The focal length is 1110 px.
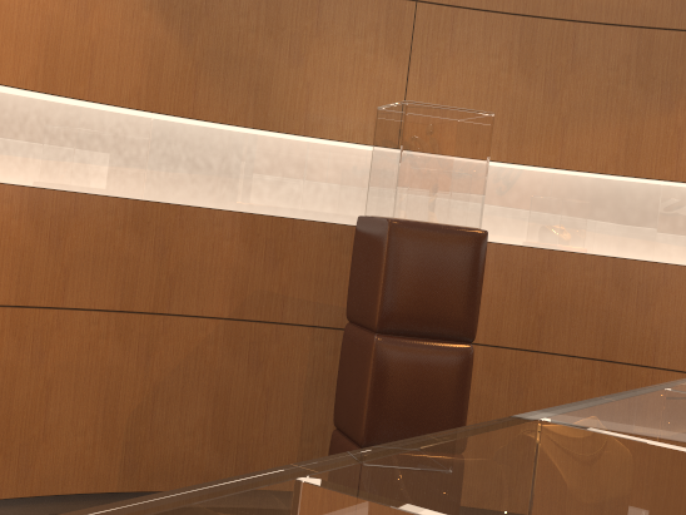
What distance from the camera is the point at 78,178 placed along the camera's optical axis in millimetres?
4794

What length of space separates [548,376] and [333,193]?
141cm

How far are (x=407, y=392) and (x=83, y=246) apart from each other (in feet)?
5.07

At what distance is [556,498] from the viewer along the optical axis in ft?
3.49

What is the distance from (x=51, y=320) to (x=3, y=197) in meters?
0.60

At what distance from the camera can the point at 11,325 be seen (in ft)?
15.2

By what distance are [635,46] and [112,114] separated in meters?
2.63

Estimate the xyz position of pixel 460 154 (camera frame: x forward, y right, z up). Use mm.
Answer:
(4778, 495, 439)

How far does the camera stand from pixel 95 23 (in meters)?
4.76

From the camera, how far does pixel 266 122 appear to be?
5307 mm

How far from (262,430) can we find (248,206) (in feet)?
3.58

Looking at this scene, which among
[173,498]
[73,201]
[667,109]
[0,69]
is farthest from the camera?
[667,109]

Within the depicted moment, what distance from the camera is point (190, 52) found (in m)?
5.08

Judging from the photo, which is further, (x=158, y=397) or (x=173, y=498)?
(x=158, y=397)

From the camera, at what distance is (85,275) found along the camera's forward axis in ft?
16.0

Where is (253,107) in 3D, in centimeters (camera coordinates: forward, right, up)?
(527, -43, 72)

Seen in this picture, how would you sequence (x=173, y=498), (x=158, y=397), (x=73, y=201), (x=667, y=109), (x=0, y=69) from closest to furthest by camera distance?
(x=173, y=498) → (x=0, y=69) → (x=73, y=201) → (x=158, y=397) → (x=667, y=109)

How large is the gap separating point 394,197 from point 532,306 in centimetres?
131

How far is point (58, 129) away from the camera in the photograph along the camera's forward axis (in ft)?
15.4

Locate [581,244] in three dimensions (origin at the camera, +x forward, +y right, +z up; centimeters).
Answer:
(568, 118, 7)

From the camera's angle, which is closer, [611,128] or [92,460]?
[92,460]

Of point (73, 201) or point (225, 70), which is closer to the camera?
point (73, 201)

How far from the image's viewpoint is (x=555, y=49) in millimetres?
5648
